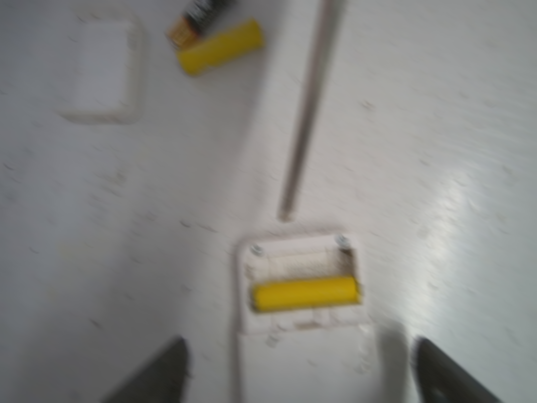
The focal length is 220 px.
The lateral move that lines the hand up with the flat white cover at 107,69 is ten centimetres left.
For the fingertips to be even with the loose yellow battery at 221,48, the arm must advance eight centimetres.
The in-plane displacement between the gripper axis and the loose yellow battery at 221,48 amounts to four centimetres left and eleven centimetres up.
